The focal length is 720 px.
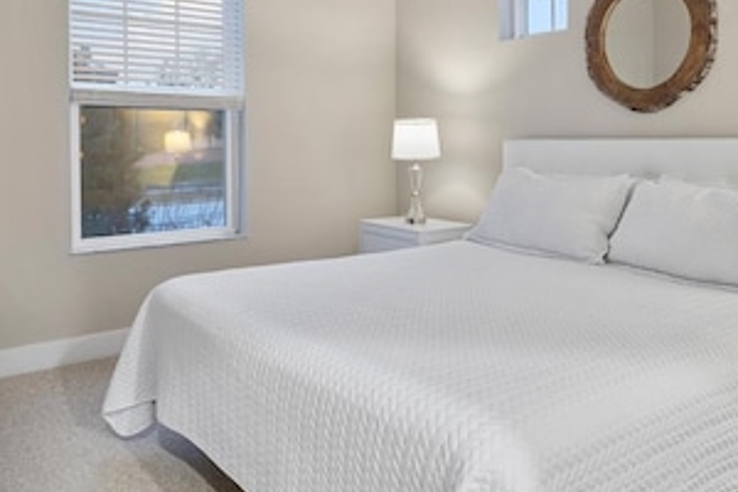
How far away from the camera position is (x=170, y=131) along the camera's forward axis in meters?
4.05

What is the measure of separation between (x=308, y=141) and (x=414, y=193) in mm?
731

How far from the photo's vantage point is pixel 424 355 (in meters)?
1.81

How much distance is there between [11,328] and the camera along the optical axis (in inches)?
144

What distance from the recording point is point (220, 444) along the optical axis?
221 centimetres

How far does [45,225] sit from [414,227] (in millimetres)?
1866

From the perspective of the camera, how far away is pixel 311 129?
4.43m

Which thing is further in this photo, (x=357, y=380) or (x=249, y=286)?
(x=249, y=286)

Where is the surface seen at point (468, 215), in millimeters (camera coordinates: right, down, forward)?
(609, -197, 4305)

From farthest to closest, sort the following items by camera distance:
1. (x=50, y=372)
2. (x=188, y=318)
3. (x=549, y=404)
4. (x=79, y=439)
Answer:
(x=50, y=372) → (x=79, y=439) → (x=188, y=318) → (x=549, y=404)

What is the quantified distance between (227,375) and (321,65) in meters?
2.72

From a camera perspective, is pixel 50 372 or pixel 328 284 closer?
pixel 328 284

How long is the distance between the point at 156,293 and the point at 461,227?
193 cm

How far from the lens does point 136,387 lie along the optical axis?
274 centimetres

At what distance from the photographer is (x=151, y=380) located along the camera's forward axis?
275 cm

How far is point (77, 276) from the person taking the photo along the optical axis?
3.79 m

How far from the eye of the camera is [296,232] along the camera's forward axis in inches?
176

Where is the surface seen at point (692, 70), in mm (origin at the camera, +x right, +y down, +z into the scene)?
(1414, -765, 2952)

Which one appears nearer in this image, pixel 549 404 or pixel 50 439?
pixel 549 404

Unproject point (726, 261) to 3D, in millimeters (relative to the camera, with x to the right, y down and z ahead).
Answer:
(1227, 52, 2392)

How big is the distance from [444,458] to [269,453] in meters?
0.65

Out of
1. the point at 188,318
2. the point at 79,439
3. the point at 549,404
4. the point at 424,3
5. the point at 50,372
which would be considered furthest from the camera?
the point at 424,3

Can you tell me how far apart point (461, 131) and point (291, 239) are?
1222 millimetres
